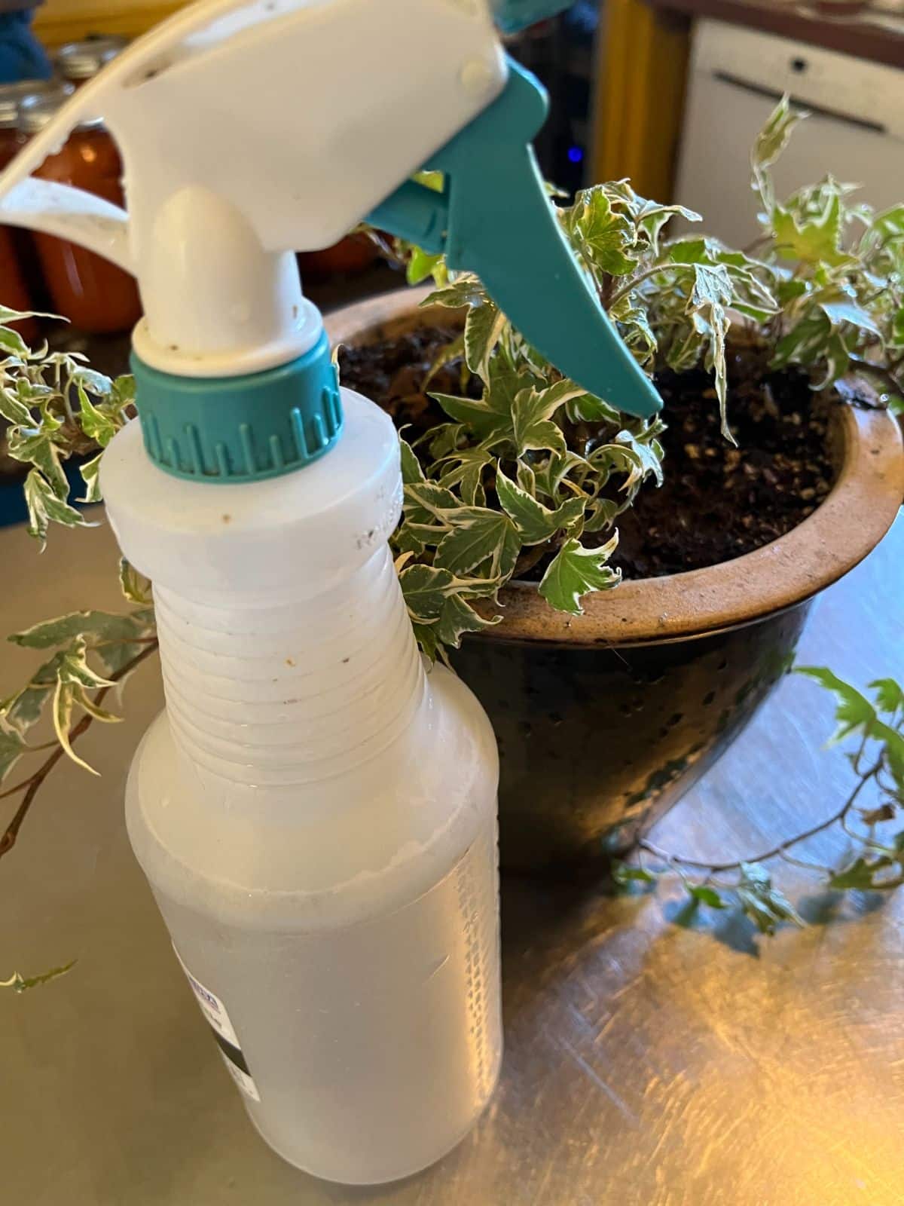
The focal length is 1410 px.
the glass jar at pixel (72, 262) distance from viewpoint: 91.3 centimeters
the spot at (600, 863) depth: 62.7 centimeters
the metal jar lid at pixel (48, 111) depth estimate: 84.1 centimeters
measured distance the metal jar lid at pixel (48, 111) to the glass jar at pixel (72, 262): 10.3 centimeters
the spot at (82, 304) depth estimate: 93.1 centimeters
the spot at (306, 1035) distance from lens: 48.8 centimeters
